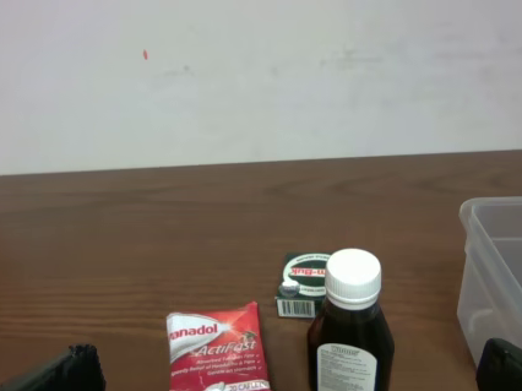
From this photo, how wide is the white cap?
The white cap measures 1.1 inches across.
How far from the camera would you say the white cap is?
In camera coordinates, the white cap has a depth of 8.4 inches.
